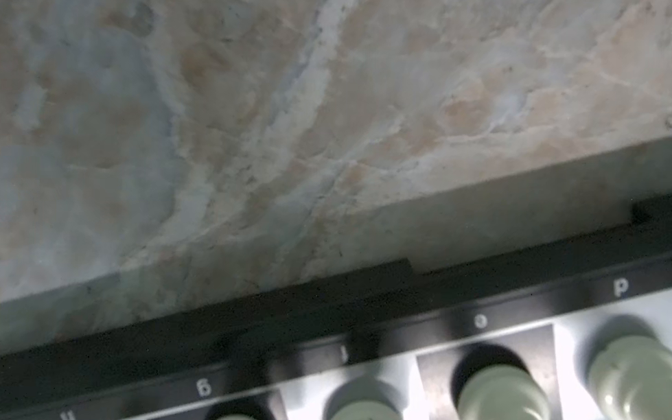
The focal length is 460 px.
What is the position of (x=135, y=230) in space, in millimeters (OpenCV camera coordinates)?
(-48, 5, 113)

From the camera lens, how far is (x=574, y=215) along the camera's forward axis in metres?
0.11

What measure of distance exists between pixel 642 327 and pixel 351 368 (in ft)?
0.22

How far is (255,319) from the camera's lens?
106 millimetres

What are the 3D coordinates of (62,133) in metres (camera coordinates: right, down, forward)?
(-0.061, -0.016, 0.107)

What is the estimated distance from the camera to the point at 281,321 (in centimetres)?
10.4

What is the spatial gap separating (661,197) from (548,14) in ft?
0.16

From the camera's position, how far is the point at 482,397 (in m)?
0.10

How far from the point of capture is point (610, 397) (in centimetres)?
9.9

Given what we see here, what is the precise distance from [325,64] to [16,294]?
0.09 m

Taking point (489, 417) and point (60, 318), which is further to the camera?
point (60, 318)

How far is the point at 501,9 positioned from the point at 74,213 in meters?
0.11

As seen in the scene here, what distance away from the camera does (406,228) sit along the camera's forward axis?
114mm

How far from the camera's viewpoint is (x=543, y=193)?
111mm

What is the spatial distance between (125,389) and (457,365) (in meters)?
0.07

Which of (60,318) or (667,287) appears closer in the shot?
(667,287)

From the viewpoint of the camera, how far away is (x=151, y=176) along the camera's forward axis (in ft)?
0.36

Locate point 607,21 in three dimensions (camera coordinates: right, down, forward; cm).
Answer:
(6.1, -3.9, 10.1)

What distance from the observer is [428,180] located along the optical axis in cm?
11.0

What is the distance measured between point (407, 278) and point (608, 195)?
0.179ft
